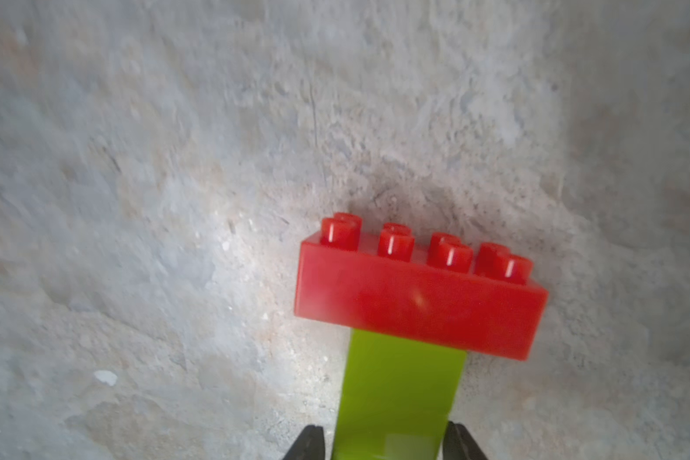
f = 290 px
Aiming the tool tip at the long red studded plastic brick without moving forward requires 0.00 metres to the left and 0.05 metres up.
